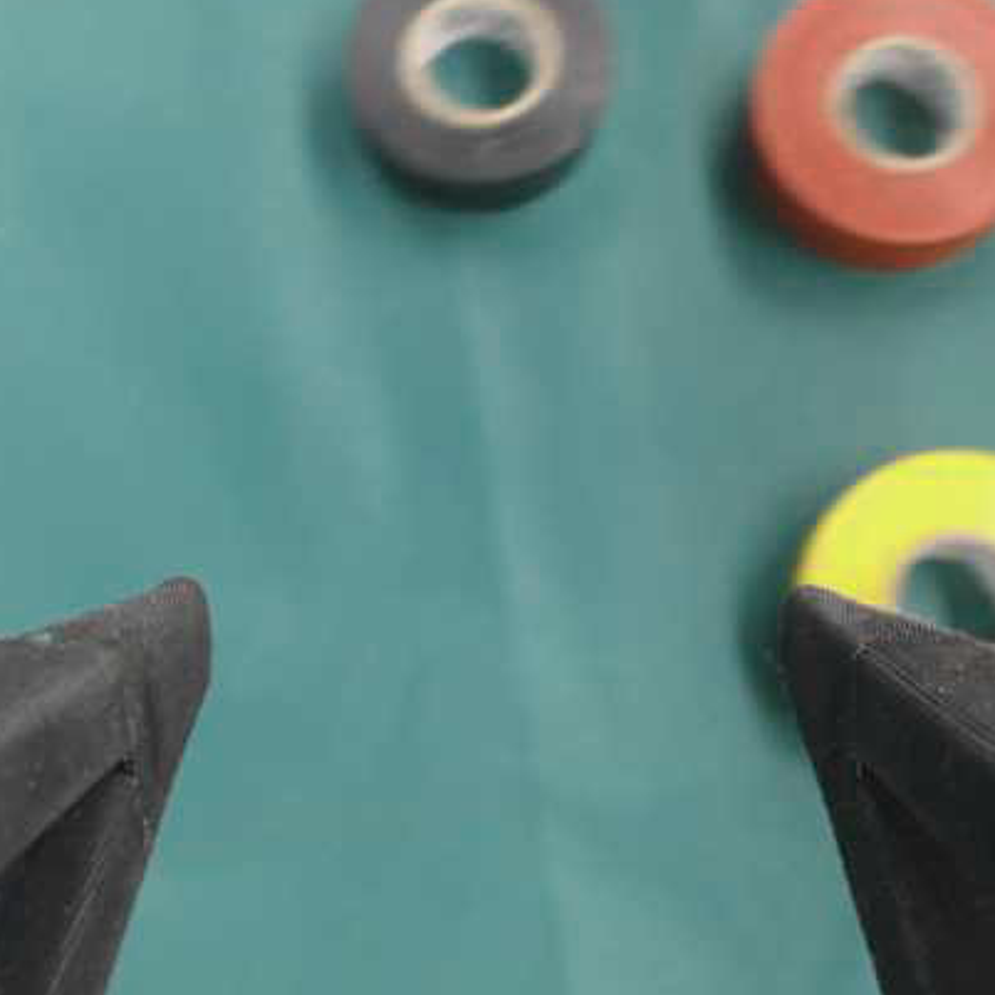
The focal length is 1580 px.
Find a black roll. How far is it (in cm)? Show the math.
Location: (464, 154)
Edge pixels: (352, 87), (607, 87)
Span in the image = 607 - 352 = 255 px
True span ≈ 6.4 cm
Distance = focal length × true span / span in the image = 1580 × 6.4 / 255 = 39.7 cm
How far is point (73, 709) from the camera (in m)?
0.125
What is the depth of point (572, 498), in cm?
39.0
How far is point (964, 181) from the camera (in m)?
0.392
